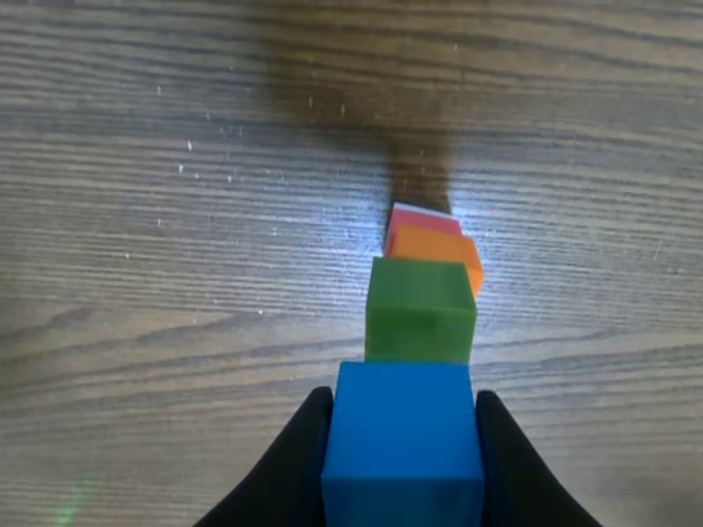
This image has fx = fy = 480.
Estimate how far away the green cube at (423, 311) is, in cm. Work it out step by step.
True span ≈ 2.6 cm
Opposite edges: (366, 309), (474, 313)
Apparent span = sqrt((474 - 366)^2 + (313 - 309)^2) = 108 px
Depth = focal length * true span / apparent span = 480 * 2.6 / 108 = 11.6 cm
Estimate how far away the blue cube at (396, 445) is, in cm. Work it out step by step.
True span ≈ 2.5 cm
Opposite edges: (328, 445), (478, 445)
Apparent span = 478 - 328 = 150 px
Depth = focal length * true span / apparent span = 480 * 2.5 / 150 = 8.0 cm
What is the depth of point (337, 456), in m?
0.079
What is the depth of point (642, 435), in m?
0.262
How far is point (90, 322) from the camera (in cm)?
23.4
